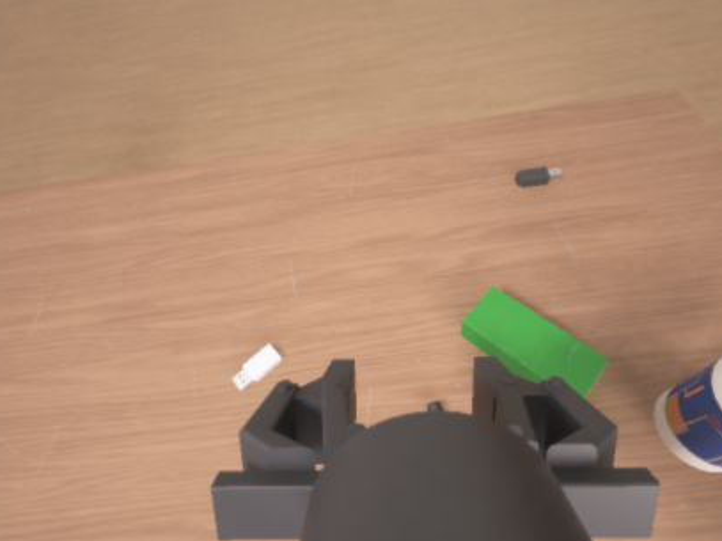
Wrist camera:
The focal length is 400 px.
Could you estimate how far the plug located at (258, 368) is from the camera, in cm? about 31.4 cm
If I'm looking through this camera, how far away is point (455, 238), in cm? about 36.2 cm
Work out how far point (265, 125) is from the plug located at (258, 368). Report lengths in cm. about 166.7 cm
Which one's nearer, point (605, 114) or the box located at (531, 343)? the box located at (531, 343)
